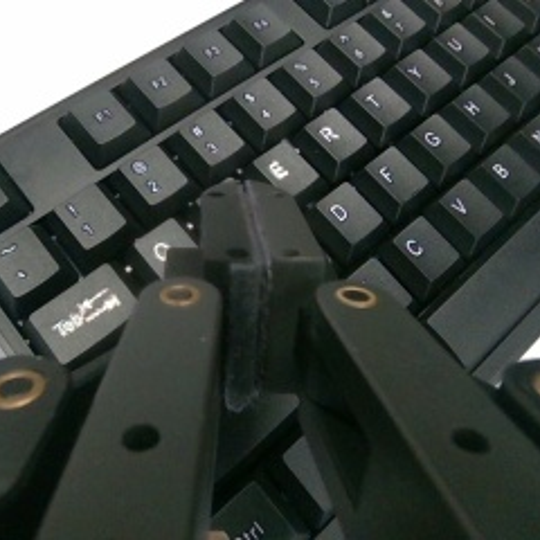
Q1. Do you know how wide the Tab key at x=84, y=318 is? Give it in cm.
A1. The Tab key at x=84, y=318: about 1.4 centimeters.

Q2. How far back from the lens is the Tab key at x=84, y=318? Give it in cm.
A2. Looks like 10.8 centimeters.

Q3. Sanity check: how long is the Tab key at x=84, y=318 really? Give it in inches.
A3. I'd say 0.9 inches.

